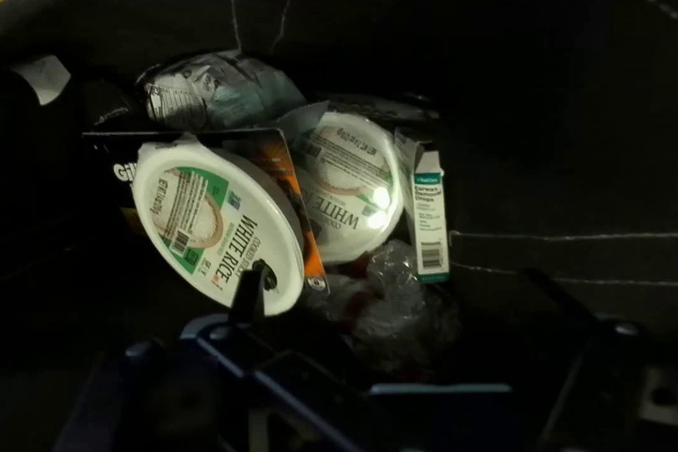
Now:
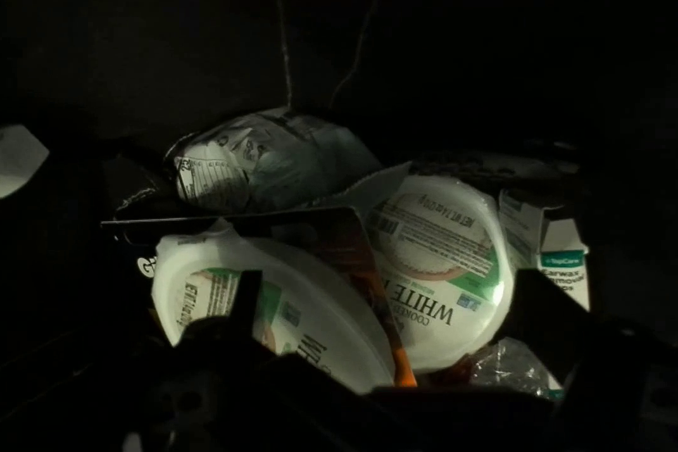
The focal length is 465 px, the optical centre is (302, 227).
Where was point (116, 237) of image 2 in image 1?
[95, 147]
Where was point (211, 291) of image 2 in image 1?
[178, 185]
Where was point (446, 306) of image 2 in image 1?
[354, 215]
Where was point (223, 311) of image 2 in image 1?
[186, 200]
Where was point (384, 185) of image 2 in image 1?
[308, 117]
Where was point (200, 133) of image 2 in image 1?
[166, 65]
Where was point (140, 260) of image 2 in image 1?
[116, 166]
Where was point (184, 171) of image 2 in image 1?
[154, 96]
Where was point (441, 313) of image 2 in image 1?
[350, 220]
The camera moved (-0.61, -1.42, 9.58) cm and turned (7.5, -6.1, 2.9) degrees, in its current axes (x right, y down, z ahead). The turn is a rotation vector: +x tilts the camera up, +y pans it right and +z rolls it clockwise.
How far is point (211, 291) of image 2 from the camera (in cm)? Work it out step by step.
Match in image 1: (178, 185)
Lens distortion: small
Without the rotation = (178, 185) rotated by (-7.5, 6.1, -2.9) degrees = (230, 251)
Disparity in y = 251 - 291 = -40 px
Pixels from centre = 251 - 227 = 24 px
Depth = (focal length * move down - pixels from centre * move ahead) / disparity = (465 * (-1.42) - 24 * 9.58) / (-40) = (-660.3 - 229.92) / (-40) = -890.22 / (-40) = 22.3 cm
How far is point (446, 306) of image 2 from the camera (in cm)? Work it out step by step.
Match in image 1: (354, 215)
Lens distortion: small
Without the rotation = (354, 215) rotated by (-7.5, 6.1, -2.9) degrees = (406, 272)
Disparity in x = 406 - 446 = -40 px
Pixels from centre = 406 - 302 = 104 px
Depth = (focal length * move right - pixels from centre * move ahead) / disparity = (465 * (-0.61) - 104 * 9.58) / (-40) = (-283.65 - 996.32) / (-40) = -1279.97 / (-40) = 32.0 cm
